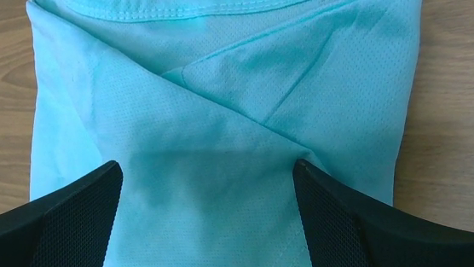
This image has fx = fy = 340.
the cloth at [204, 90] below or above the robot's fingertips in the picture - Above.
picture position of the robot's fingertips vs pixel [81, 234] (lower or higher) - Higher.
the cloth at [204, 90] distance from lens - 6 in.
